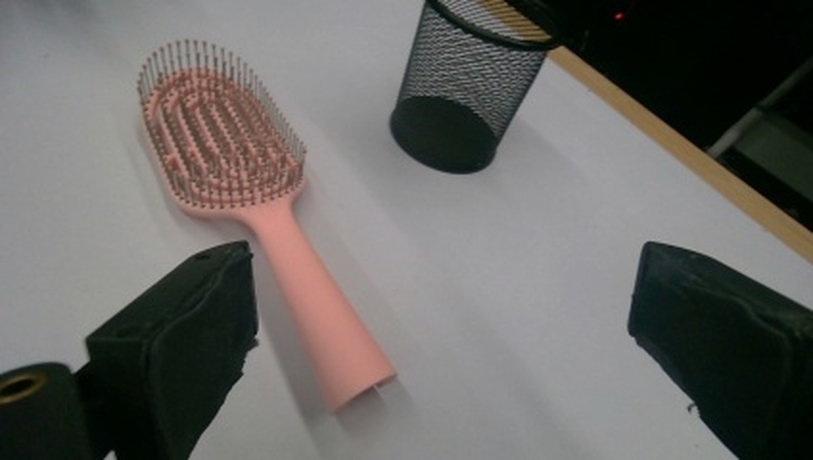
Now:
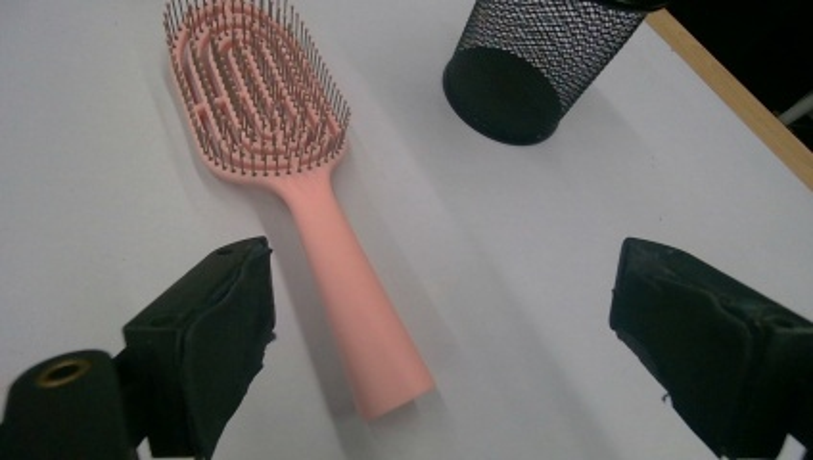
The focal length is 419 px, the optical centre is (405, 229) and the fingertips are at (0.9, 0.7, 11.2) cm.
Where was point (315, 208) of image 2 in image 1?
[279, 233]
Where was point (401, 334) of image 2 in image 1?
[362, 330]
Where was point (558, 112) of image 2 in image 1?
[493, 142]
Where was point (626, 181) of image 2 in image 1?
[561, 198]
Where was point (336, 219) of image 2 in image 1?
[298, 239]
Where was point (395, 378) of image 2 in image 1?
[357, 366]
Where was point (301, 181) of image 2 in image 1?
[265, 210]
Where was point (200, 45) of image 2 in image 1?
[170, 106]
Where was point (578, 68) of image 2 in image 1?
[501, 103]
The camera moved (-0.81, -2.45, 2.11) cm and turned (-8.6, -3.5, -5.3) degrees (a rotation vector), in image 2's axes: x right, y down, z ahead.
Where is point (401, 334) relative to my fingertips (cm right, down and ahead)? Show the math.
In image 1: (362, 330)
Lens distortion: small
With the camera's turn undone = (362, 330) rotated by (8.6, 3.5, 5.3) degrees = (382, 262)
Disparity in y = 262 - 334 = -72 px
Pixels from centre = 262 - 229 = 33 px
Depth = (focal length · move down - pixels from centre · move ahead) / disparity = (419 · (-2.45) - 33 · 2.11) / (-72) = (-1026.55 - 69.63) / (-72) = -1096.18 / (-72) = 15.2 cm
Right of the camera = (x - centre x) · depth / focal length = (401 - 405) · 15.2 / 419 = -0.1 cm
Down from the camera = (y - centre y) · depth / focal length = (334 - 229) · 15.2 / 419 = 3.8 cm
Offset = (right, down, depth) - fingertips = (-0.1, 3.8, 15.2) - (0.9, 0.7, 11.2) = (-1.0, 3.1, 4.0) cm
If I closed now, would that point be between the fingertips? no
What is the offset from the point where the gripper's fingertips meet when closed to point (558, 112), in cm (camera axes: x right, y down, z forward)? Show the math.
In image 1: (493, 142)
Lens distortion: small
With the camera's turn undone = (493, 142) rotated by (8.6, 3.5, 5.3) degrees = (536, 82)
Disparity in y = 82 - 112 = -30 px
Pixels from centre = 82 - 229 = -147 px
Depth = (focal length · move down - pixels from centre · move ahead) / disparity = (419 · (-2.45) - (-147) · 2.11) / (-30) = (-1026.55 - (-310.17)) / (-30) = -716.38 / (-30) = 23.9 cm
Right of the camera = (x - centre x) · depth / focal length = (558 - 405) · 23.9 / 419 = 8.7 cm
Down from the camera = (y - centre y) · depth / focal length = (112 - 229) · 23.9 / 419 = -6.7 cm
Offset = (right, down, depth) - fingertips = (8.7, -6.7, 23.9) - (0.9, 0.7, 11.2) = (7.8, -7.4, 12.7) cm
If I closed now, would that point be between the fingertips? no
